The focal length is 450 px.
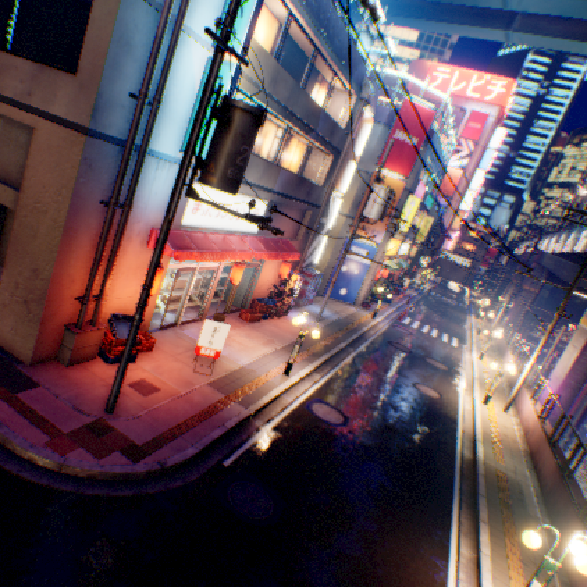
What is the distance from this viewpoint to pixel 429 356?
27.5 meters

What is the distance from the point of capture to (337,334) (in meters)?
23.6

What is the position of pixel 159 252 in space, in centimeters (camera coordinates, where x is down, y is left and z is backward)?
(-86, 283, -902)

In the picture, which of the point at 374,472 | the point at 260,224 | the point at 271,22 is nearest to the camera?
the point at 260,224

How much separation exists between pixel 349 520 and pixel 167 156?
395 inches

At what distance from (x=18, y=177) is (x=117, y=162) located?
2.87 meters

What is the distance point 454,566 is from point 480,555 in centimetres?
82

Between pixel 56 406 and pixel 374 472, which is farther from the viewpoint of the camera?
pixel 374 472

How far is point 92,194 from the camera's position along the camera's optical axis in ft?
32.4

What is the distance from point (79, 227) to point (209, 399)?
5.67 m

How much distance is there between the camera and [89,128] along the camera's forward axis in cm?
910

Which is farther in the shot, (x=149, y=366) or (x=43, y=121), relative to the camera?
(x=149, y=366)

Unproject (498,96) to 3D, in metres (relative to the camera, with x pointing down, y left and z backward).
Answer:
(-30.60, -31.35, -72.69)

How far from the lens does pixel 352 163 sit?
85.0 feet

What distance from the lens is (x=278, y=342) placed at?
18896 mm

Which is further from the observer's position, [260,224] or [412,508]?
[412,508]

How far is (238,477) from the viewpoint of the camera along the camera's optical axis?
9.91 meters

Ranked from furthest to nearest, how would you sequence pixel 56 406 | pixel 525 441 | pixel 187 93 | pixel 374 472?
pixel 525 441
pixel 374 472
pixel 187 93
pixel 56 406

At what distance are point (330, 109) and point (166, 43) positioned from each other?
14175 millimetres

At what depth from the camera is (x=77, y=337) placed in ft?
35.3

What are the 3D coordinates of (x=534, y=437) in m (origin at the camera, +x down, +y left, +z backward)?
(5.46, -9.04, -17.98)

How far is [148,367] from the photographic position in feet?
41.0

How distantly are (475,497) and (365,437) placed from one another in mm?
3327
